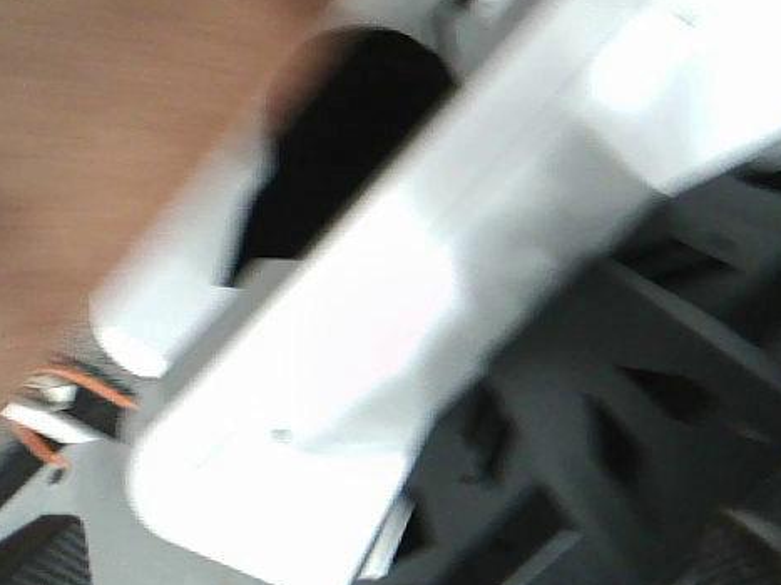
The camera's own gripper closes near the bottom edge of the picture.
Is the pale grey bracket at (363, 325) less than 130 mm away from the gripper tips or not?

no

